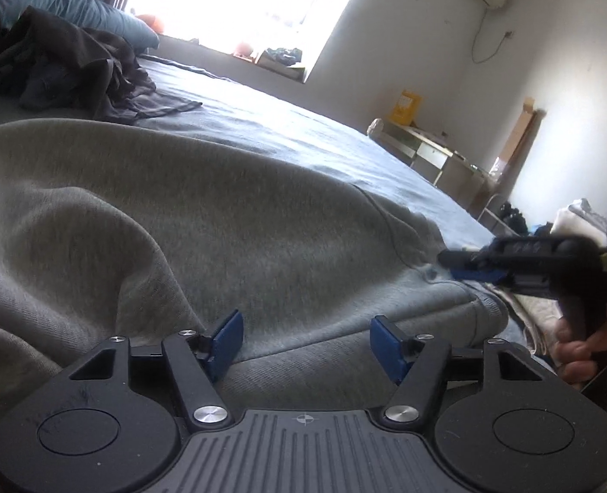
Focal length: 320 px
Distance of the grey sweatshirt @ 202,229 from the lens, in centimetres? Reply in plain English. Answer: The camera is 21.5 cm from the grey sweatshirt @ 202,229.
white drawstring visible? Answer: No.
Find how much deeper point 79,192 is than point 210,349 in this image. Measure in centimetres. Reply in plain English. Answer: 3.9 cm more distance.
